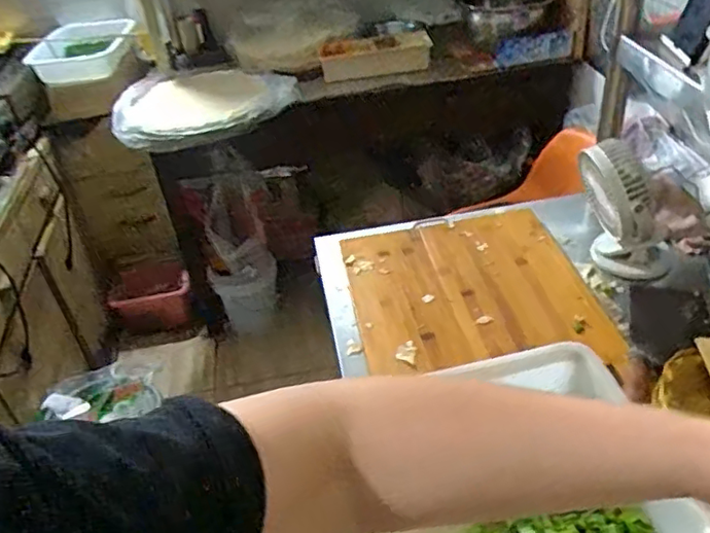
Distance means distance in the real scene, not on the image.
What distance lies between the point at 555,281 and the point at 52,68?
4.988 feet

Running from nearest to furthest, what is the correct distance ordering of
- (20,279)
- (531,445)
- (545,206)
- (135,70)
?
1. (531,445)
2. (545,206)
3. (20,279)
4. (135,70)

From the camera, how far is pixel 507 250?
101.3 centimetres

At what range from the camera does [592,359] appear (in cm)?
68.5

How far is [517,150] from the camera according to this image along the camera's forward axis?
6.042 ft

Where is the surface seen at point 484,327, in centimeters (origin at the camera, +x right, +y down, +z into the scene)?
(18.3, 8.7, 90.0)

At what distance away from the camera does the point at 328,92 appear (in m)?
1.781

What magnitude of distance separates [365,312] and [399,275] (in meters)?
0.087

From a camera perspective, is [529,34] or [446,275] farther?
[529,34]

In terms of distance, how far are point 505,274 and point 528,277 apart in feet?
0.113

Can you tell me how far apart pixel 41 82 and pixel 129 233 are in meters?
0.497

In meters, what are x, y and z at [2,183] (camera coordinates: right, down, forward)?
(-0.872, -0.205, 1.572)

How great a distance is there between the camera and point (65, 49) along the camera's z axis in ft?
5.960

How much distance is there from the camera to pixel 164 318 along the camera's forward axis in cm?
215.4

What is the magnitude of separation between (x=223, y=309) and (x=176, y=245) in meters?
0.256

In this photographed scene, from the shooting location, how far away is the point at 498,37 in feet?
5.731

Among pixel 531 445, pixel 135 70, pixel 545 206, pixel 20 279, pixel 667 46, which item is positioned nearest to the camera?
pixel 531 445

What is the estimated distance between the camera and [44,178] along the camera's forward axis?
1752mm

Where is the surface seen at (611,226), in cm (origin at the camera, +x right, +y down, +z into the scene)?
(37.2, -5.7, 92.0)

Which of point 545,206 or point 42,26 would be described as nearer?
point 545,206

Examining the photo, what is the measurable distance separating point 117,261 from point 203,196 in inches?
15.55

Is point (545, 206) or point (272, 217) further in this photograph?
point (272, 217)

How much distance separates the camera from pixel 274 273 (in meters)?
1.988
